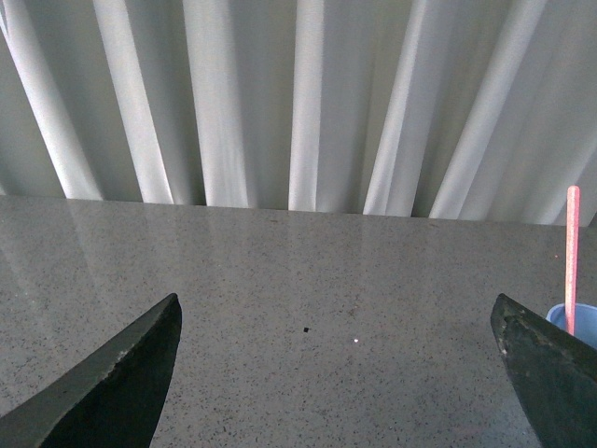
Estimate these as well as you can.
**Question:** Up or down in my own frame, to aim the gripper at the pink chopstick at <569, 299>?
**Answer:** down

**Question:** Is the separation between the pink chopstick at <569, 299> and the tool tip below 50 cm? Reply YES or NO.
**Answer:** YES

